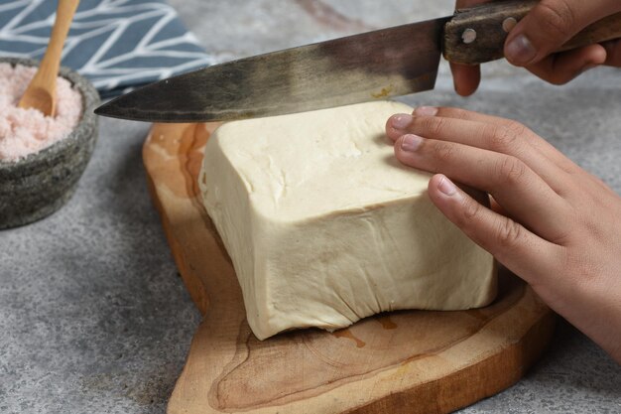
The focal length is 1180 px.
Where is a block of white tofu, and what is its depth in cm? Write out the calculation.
Position in the image: (332, 223)
Opposite edges: (204, 155), (490, 301)
Span in the image = √((490 - 204)² + (301 - 155)²) = 321 px
Real span ≈ 14.7 cm
Depth = focal length × real span / span in the image = 1180 × 14.7 / 321 = 54.0 cm
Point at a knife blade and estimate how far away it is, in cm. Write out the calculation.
Position in the image: (295, 78)
Opposite edges: (95, 111), (440, 52)
Span in the image = √((440 - 95)² + (111 - 52)²) = 350 px
Real span ≈ 17.1 cm
Depth = focal length × real span / span in the image = 1180 × 17.1 / 350 = 57.7 cm
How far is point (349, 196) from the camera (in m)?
0.528
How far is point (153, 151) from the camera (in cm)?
66.2
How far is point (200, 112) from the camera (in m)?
0.572
